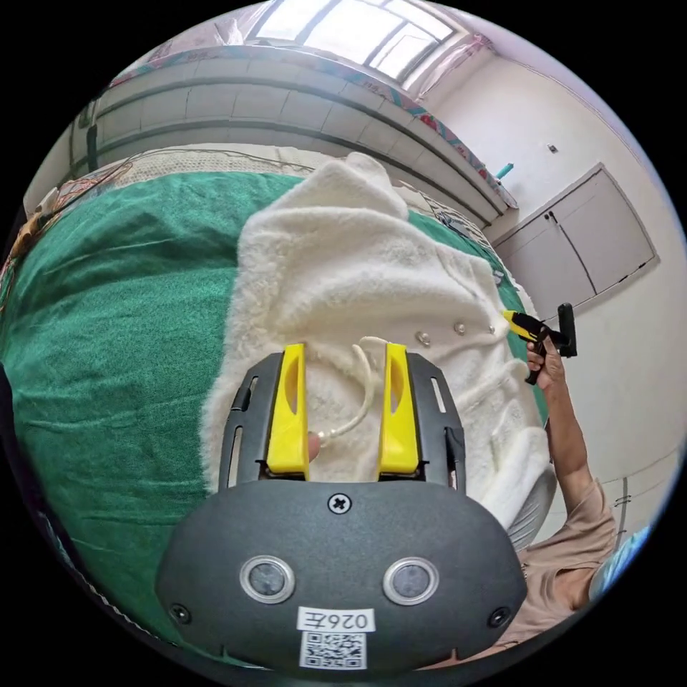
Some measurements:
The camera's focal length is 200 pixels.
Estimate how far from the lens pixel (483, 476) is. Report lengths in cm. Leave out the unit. 25.7
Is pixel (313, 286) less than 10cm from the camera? no
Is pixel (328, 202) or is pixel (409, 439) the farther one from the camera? pixel (328, 202)
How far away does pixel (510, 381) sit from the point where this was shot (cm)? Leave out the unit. 34.6
